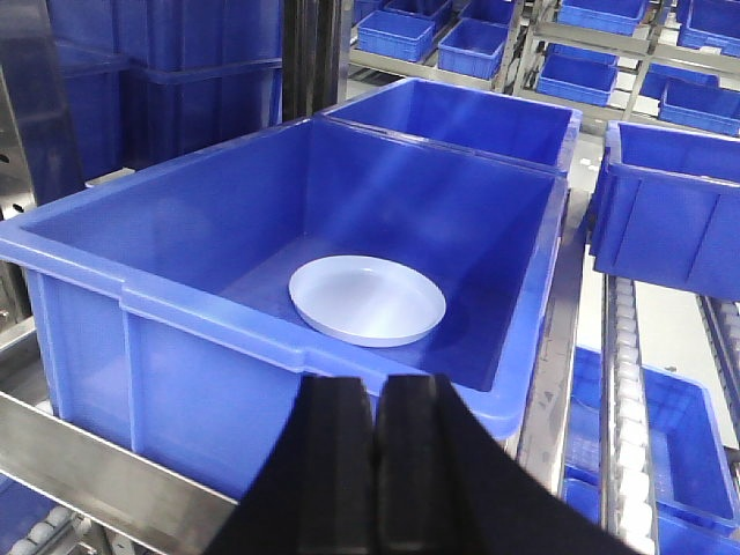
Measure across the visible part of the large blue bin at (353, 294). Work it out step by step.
Actual span ≈ 44.3 cm
Edges: (52, 397), (557, 225)
Apparent span = √((557 - 52)² + (397 - 225)²) = 533 px
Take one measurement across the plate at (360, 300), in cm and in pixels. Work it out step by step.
Actual span ≈ 17.8 cm
Edges: (288, 284), (441, 318)
Apparent span = √((441 - 288)² + (318 - 284)²) = 157 px
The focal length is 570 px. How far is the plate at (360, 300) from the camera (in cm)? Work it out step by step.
Depth = focal length × actual span / apparent span = 570 × 17.8 / 157 = 64.6 cm
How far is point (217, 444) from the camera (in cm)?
39.4
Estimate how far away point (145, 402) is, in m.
0.41
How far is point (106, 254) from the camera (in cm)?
46.6
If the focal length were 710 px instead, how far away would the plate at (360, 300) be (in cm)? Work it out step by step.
Depth = focal length × actual span / apparent span = 710 × 17.8 / 157 = 80.5 cm
